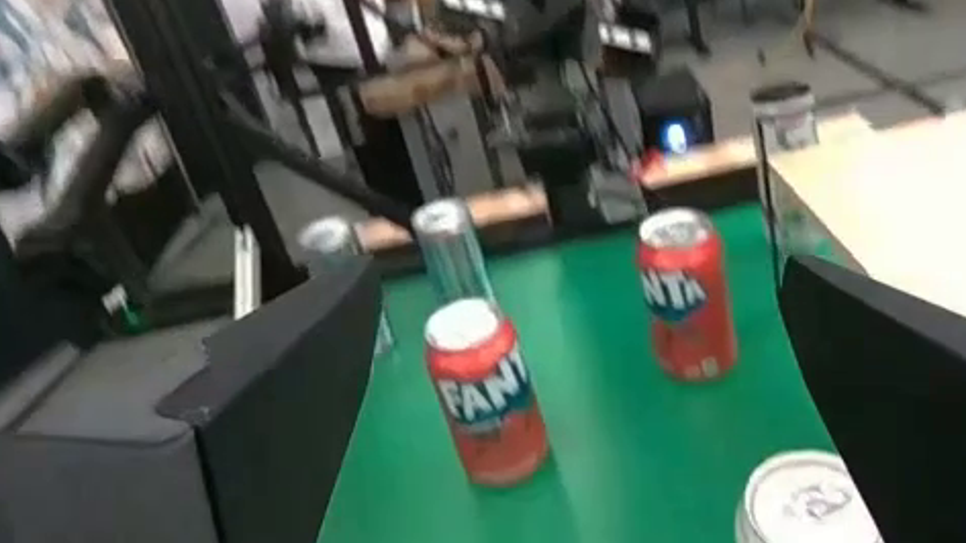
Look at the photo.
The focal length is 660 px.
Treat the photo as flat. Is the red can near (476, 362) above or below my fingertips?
The red can near (476, 362) appears below the fingertips in the photo.

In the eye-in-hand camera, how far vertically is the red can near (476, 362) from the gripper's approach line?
To line the gripper up with the red can near (476, 362) in its own frame, it must move 17.9 cm down.

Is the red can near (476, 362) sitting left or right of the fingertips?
In this image, the red can near (476, 362) sits on the gripper's left.

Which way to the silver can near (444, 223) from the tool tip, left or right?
To center on the silver can near (444, 223), the arm must translate left.

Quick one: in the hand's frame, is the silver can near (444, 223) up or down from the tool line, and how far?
The up/down move of the end effector in its own frame that lines it up with the silver can near (444, 223) is 12.1 cm down.

